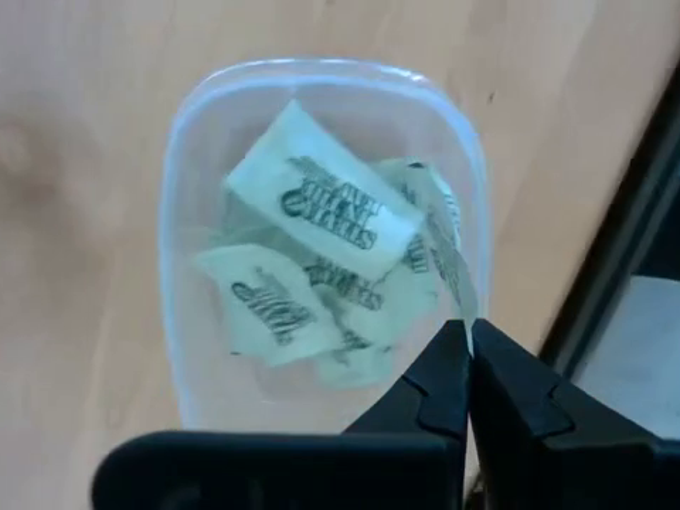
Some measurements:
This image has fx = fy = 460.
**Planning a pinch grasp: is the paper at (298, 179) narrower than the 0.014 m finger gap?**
No

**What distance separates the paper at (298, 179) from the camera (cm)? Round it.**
15

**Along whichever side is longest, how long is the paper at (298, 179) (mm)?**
60

